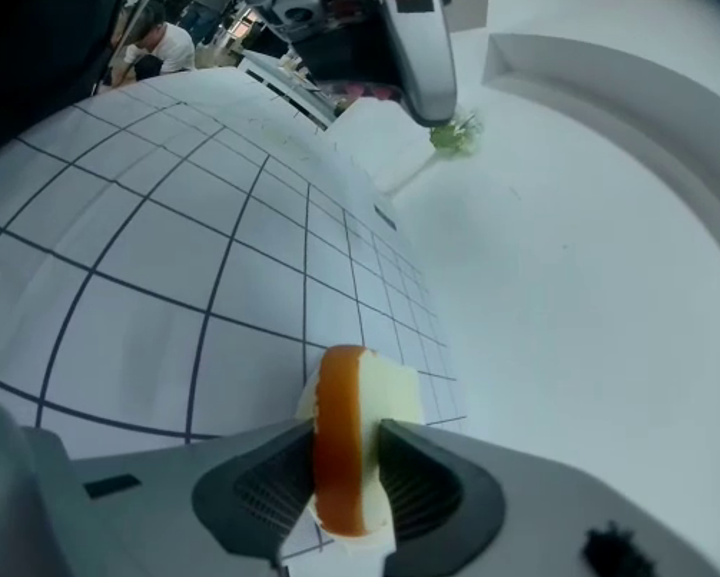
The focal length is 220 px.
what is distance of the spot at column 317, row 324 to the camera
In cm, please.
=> The spot at column 317, row 324 sits about 18.3 cm away.
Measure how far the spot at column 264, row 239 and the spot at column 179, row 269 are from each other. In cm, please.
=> That's roughly 8.2 cm.
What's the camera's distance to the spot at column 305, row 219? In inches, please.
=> That's 9.8 in.
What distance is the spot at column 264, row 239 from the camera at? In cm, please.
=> The spot at column 264, row 239 sits about 18.5 cm away.
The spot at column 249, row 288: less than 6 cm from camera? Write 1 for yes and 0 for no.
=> 0
